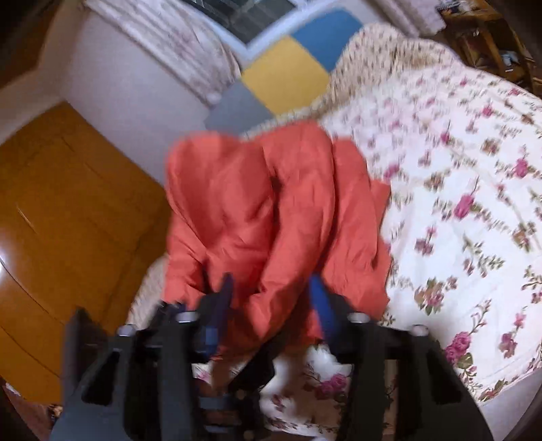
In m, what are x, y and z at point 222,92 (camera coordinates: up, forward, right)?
(0.890, 1.144, -0.315)

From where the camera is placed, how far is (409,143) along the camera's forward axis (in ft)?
0.771

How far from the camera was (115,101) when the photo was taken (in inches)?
47.66

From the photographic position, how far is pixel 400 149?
0.242 m

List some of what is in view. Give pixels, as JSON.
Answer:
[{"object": "bed", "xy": [457, 170]}, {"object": "wooden wardrobe", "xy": [68, 221]}]

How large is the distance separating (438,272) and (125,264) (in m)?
1.736

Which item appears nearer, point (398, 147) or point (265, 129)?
point (398, 147)

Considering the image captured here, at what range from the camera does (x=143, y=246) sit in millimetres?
1493

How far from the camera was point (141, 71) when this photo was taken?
1052 mm

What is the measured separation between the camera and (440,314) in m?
0.105

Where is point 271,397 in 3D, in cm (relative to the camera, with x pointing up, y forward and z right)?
(-17.1, 16.0, 0.1)

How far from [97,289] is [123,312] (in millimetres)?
250

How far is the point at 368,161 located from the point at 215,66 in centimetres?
123.5

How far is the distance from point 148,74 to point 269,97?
1.077m

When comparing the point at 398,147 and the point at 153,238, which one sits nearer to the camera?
the point at 398,147

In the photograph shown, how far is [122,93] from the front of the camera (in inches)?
45.86

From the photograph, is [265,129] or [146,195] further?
[146,195]

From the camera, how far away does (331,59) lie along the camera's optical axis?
30.39 inches
